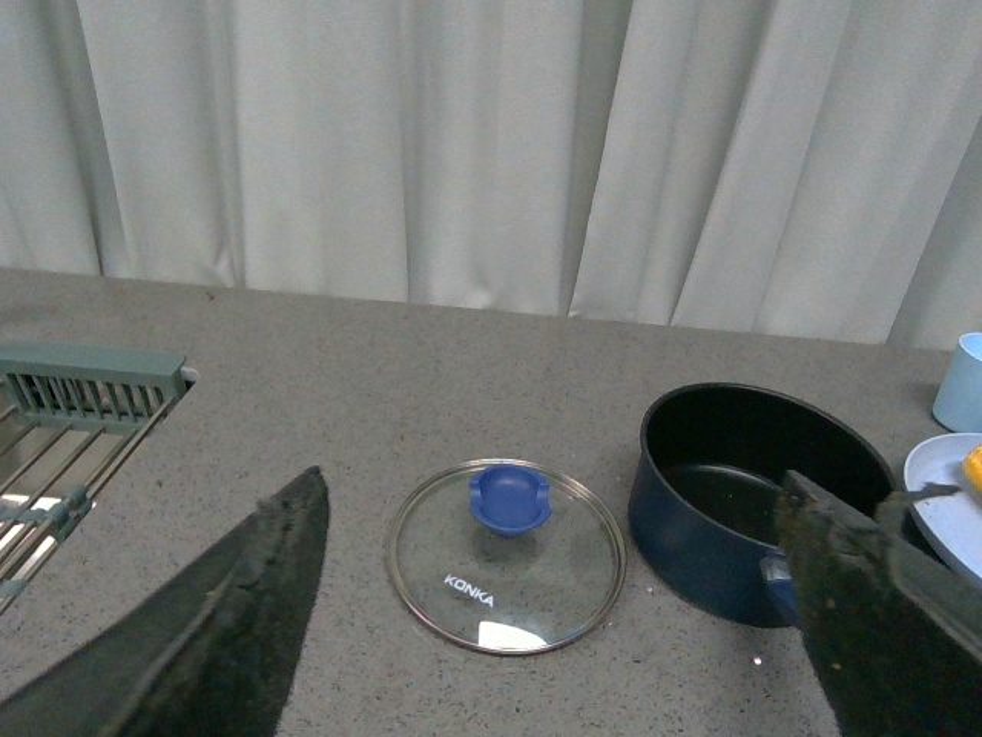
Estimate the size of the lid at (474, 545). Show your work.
Physical span ≈ 16.6 cm
Endpoints: (397, 516), (614, 599)
Span in the image = √((614 - 397)² + (599 - 516)²) = 232 px
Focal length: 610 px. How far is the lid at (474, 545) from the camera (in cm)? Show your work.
Depth = focal length × physical span / span in the image = 610 × 16.6 / 232 = 43.6 cm
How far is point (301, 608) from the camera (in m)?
0.088
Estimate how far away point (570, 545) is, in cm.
44.9
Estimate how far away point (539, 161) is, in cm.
64.1
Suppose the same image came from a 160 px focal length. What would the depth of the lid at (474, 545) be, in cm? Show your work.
Depth = focal length × physical span / span in the image = 160 × 16.6 / 232 = 11.4 cm
